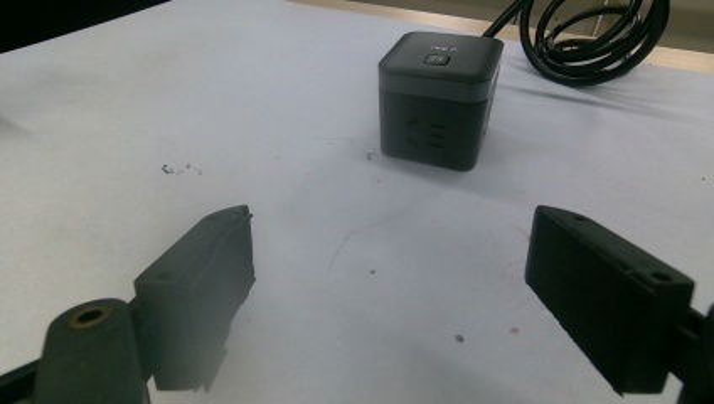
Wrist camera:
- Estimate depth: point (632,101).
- Point (632,101) sits about 25.6 centimeters away.
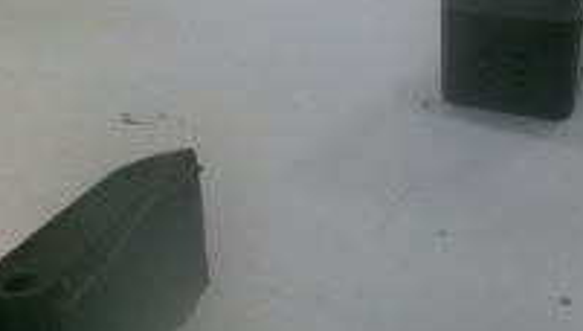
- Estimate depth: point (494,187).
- Point (494,187) sits about 22.1 centimeters away.
